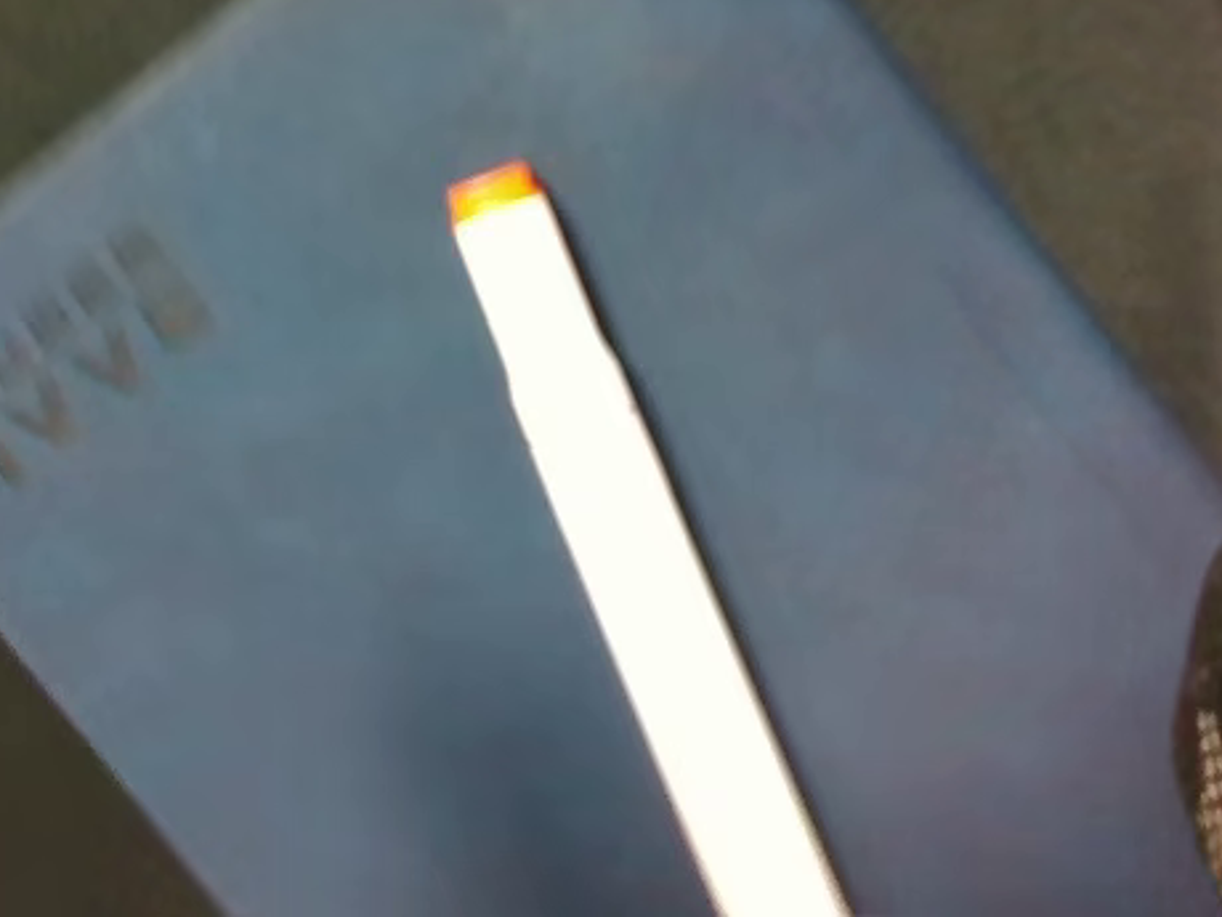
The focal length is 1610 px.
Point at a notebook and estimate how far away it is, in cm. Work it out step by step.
Position in the image: (179, 397)
Edges: (199, 872), (1016, 221)
Size in the image = √((1016 - 199)² + (872 - 221)²) = 1045 px
Actual size ≈ 15.5 cm
Depth = focal length × actual size / size in the image = 1610 × 15.5 / 1045 = 23.9 cm
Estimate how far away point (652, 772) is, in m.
0.239
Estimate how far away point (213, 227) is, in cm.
23.6
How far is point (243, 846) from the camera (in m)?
0.245
